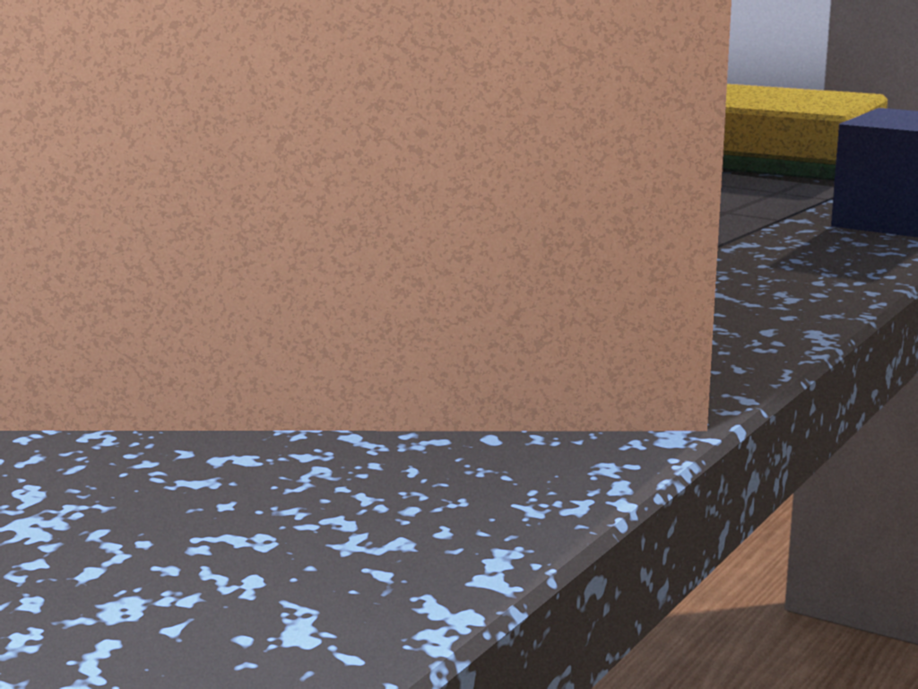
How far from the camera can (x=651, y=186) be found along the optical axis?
0.302 metres

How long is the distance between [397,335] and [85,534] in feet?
0.255

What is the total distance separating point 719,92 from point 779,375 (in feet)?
0.275

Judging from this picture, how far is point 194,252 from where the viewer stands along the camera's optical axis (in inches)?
12.00

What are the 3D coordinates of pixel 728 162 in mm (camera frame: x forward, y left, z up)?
(590, -106, 71)

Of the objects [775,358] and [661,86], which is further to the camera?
[775,358]

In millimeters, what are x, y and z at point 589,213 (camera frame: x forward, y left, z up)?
(303, -26, 26)

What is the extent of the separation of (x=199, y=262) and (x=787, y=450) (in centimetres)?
14.1

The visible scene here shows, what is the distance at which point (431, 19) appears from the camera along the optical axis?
0.956 feet

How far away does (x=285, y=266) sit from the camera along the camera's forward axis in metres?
0.306

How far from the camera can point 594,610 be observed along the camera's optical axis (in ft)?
0.869

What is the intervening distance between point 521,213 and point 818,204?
260mm

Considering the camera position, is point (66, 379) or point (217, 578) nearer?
point (217, 578)

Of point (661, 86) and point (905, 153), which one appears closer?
point (661, 86)

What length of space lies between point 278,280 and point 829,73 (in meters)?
1.789

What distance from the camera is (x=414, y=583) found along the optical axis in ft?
0.816

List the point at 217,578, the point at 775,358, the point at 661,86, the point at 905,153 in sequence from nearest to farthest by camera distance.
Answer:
the point at 217,578, the point at 661,86, the point at 775,358, the point at 905,153

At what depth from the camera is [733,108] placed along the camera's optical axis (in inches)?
23.04

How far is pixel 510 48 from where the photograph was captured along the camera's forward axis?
293 millimetres

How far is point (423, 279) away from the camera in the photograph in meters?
0.307

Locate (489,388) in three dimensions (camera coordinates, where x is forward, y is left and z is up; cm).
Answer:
(31.4, -0.6, -0.9)

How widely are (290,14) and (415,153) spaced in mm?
36

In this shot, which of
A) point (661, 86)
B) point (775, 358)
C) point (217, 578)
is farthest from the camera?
point (775, 358)
